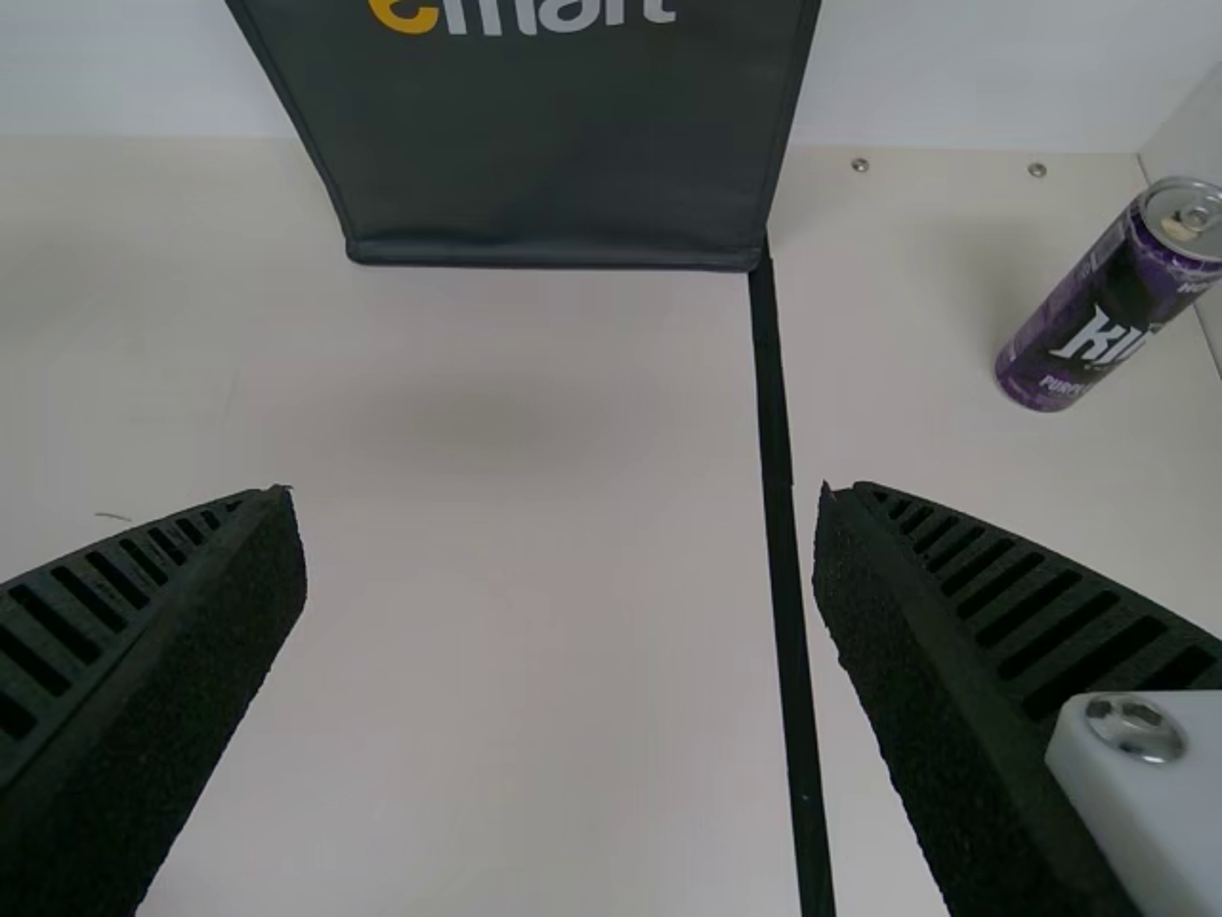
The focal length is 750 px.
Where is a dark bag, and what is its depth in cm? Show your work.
Position in the image: (478, 132)
Edges: (300, 135), (787, 135)
Size in pixels = 787 - 300 = 487 px
Real size ≈ 28.8 cm
Depth = focal length · real size / size in pixels = 750 · 28.8 / 487 = 44.4 cm
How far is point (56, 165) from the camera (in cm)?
57.3
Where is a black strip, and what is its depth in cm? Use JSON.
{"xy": [812, 851], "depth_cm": 38.2}
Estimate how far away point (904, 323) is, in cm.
52.2
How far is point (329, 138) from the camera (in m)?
0.444
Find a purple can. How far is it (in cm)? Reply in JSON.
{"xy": [1156, 258], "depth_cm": 36.8}
